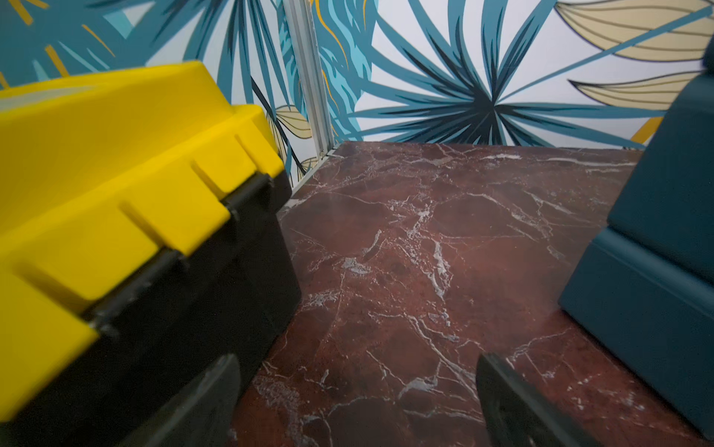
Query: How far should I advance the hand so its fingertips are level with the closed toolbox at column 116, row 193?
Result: 1.4 cm
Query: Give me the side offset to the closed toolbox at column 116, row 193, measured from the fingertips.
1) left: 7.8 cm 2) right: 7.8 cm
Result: 1
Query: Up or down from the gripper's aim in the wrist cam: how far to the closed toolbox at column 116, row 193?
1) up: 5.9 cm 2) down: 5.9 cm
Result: 1
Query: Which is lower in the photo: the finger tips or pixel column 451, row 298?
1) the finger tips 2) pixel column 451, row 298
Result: 1
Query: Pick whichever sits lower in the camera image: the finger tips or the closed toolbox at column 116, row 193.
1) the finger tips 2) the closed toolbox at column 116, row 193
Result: 1
